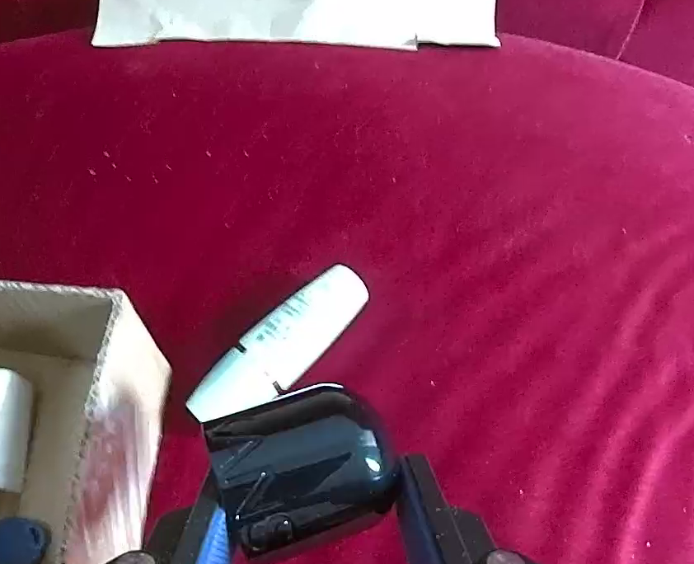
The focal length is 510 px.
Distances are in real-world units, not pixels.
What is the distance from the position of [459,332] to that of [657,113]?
0.27 m

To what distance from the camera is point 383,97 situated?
304 millimetres

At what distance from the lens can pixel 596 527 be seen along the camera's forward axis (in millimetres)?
185

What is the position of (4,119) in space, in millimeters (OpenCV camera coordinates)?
(-245, -126, 295)

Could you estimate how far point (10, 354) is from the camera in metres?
0.20

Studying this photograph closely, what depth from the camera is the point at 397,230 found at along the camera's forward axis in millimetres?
253

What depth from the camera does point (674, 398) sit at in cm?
21.7

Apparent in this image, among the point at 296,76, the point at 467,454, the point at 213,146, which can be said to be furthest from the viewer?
the point at 296,76

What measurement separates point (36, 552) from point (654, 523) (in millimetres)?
274

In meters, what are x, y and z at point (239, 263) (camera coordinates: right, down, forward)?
(-0.051, -0.009, 0.239)

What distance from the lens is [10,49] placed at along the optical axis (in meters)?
0.35

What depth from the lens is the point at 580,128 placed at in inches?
11.96

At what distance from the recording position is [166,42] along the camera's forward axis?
1.097 feet

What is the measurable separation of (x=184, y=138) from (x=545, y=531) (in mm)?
279

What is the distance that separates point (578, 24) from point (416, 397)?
0.36 meters

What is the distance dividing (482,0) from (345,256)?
0.844ft

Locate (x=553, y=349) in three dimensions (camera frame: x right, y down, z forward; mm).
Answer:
(98, 30, 226)

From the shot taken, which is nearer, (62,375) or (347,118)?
(62,375)

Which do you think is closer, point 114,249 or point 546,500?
point 546,500

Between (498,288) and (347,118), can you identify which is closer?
(498,288)

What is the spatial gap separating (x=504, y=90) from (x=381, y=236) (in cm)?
15.6

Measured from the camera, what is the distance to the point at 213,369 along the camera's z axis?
0.20 meters

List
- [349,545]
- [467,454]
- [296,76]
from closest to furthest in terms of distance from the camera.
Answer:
1. [349,545]
2. [467,454]
3. [296,76]
